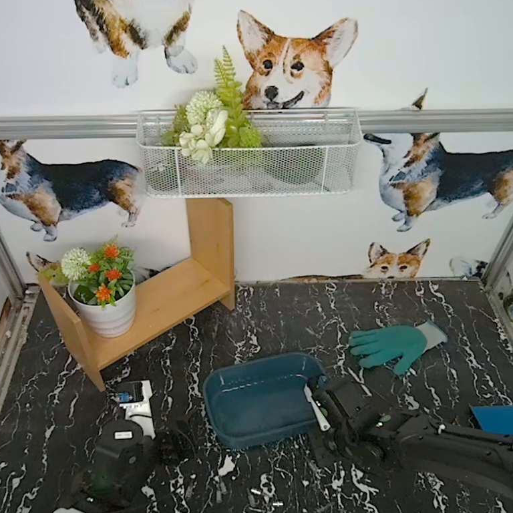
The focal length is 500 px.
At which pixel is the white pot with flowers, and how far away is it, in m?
(101, 281), 0.944 m
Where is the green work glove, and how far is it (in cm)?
(405, 346), 110.1 cm
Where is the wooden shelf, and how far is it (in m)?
(173, 293), 1.162 m
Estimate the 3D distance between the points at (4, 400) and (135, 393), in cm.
43.6
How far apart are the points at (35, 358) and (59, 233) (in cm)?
29.3
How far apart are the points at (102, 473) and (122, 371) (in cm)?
43.6
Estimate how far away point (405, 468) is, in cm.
65.0
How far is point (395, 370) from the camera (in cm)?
106.9
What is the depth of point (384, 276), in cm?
128.2
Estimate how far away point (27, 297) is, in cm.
124.7
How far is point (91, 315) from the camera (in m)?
0.98
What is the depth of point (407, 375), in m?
1.07
